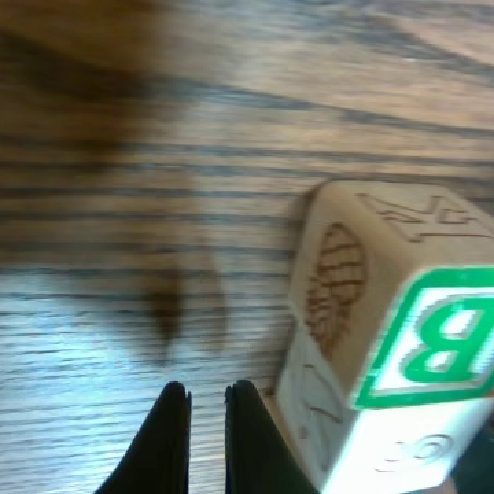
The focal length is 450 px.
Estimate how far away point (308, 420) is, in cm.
9.7
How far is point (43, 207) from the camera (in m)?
0.076
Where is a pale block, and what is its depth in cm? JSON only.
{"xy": [424, 288], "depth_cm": 6.2}
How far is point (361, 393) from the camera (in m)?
0.072
